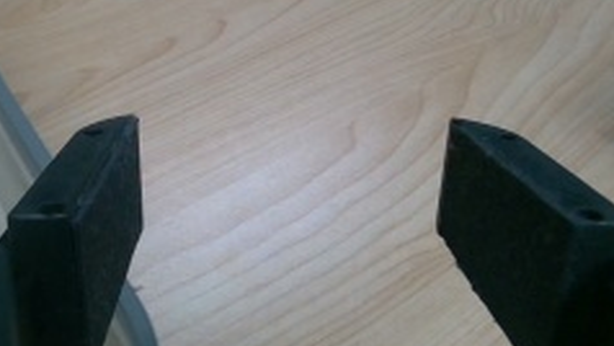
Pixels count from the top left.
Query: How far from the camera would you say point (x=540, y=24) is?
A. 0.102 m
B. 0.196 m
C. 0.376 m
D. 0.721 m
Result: C
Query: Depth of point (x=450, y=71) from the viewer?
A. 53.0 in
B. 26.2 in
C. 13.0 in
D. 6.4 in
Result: C
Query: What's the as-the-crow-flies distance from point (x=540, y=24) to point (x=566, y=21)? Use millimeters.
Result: 21 mm
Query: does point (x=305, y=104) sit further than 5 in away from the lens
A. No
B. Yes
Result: B
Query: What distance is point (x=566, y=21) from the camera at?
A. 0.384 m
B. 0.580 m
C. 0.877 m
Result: A
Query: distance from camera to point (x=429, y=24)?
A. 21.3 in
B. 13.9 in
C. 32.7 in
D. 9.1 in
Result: B
